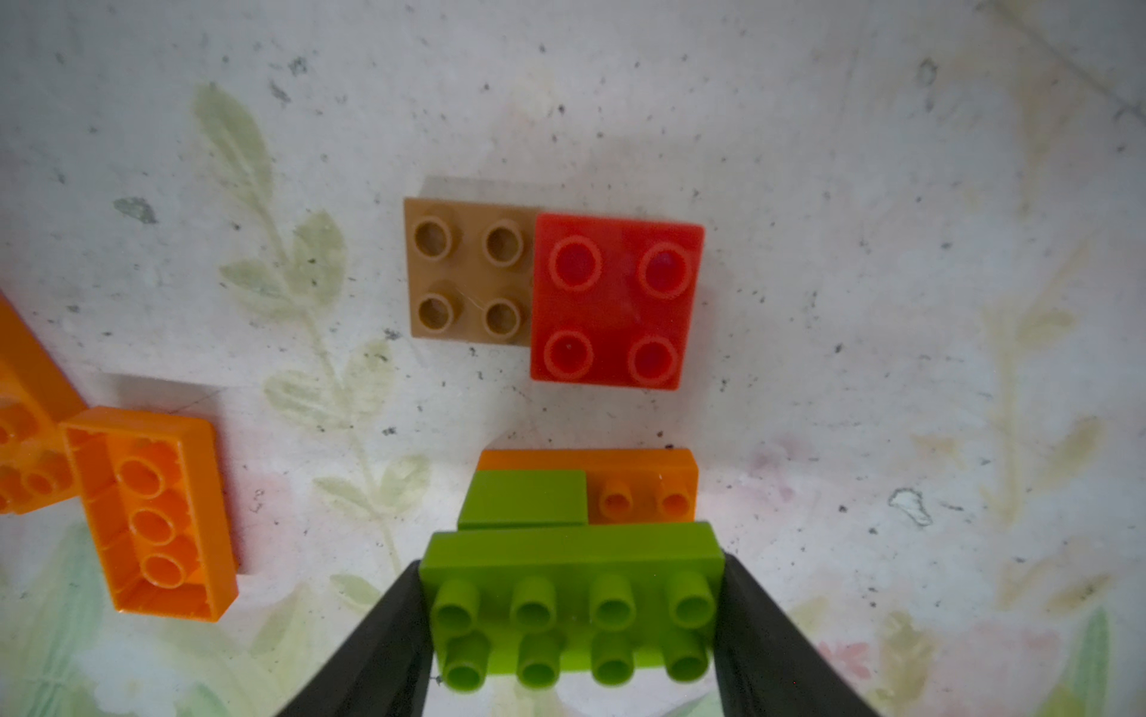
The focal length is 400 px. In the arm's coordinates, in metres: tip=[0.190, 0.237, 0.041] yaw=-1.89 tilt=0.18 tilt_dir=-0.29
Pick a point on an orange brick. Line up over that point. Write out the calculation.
Orange brick: pixel (644, 478)
Spot straight below the gripper: (570, 579)
Error right in the image ~ 0.021 m
Error up in the image ~ 0.011 m
Image right, in the arm's axes = (cos(yaw), sin(yaw)) = (cos(-1.89), sin(-1.89)) = (-0.314, -0.949)
Image up, in the arm's axes = (-sin(yaw), cos(yaw)) = (0.949, -0.314)
Move = error right * image right + error up * image up = 0.021 * (-0.314, -0.949) + 0.011 * (0.949, -0.314) = (0.004, -0.023) m
Target = tip + move = (0.190, 0.237) + (0.004, -0.023) = (0.194, 0.214) m
Distance to move = sqrt(0.004**2 + (-0.023)**2) = 0.023 m
Lined up to begin with (within 0.02 m)? 0.023 >= 0.02, so no
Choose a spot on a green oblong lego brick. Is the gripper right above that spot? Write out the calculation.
Green oblong lego brick: pixel (571, 597)
Spot straight below the gripper: (570, 579)
Error right in the image ~ -0.001 m
Error up in the image ~ 0.005 m (measured parallel to the ground, though from here the point appears below the landing spot)
Image right, in the arm's axes = (cos(yaw), sin(yaw)) = (cos(-1.89), sin(-1.89)) = (-0.314, -0.949)
Image up, in the arm's axes = (-sin(yaw), cos(yaw)) = (0.949, -0.314)
Move = error right * image right + error up * image up = -0.001 * (-0.314, -0.949) + 0.005 * (0.949, -0.314) = (0.005, -0.001) m
Target = tip + move = (0.190, 0.237) + (0.005, -0.001) = (0.195, 0.236) m
Distance to move = sqrt(0.005**2 + (-0.001)**2) = 0.005 m
Lined up (within 0.02 m)? 0.005 < 0.02, so yes
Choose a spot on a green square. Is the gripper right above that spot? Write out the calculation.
Green square: pixel (523, 496)
Spot straight below the gripper: (570, 579)
Error right in the image ~ -0.013 m
Error up in the image ~ 0.014 m
Image right, in the arm's axes = (cos(yaw), sin(yaw)) = (cos(-1.89), sin(-1.89)) = (-0.314, -0.949)
Image up, in the arm's axes = (-sin(yaw), cos(yaw)) = (0.949, -0.314)
Move = error right * image right + error up * image up = -0.013 * (-0.314, -0.949) + 0.014 * (0.949, -0.314) = (0.017, 0.008) m
Target = tip + move = (0.190, 0.237) + (0.017, 0.008) = (0.207, 0.245) m
Distance to move = sqrt(0.017**2 + 0.008**2) = 0.019 m
Lined up (within 0.02 m)? 0.019 < 0.02, so yes
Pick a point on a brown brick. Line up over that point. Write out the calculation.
Brown brick: pixel (470, 266)
Spot straight below the gripper: (570, 579)
Error right in the image ~ -0.024 m
Error up in the image ~ 0.067 m
Image right, in the arm's axes = (cos(yaw), sin(yaw)) = (cos(-1.89), sin(-1.89)) = (-0.314, -0.949)
Image up, in the arm's axes = (-sin(yaw), cos(yaw)) = (0.949, -0.314)
Move = error right * image right + error up * image up = -0.024 * (-0.314, -0.949) + 0.067 * (0.949, -0.314) = (0.071, 0.002) m
Target = tip + move = (0.190, 0.237) + (0.071, 0.002) = (0.261, 0.239) m
Distance to move = sqrt(0.071**2 + 0.002**2) = 0.071 m
Lined up to begin with (within 0.02 m)? 0.071 >= 0.02, so no
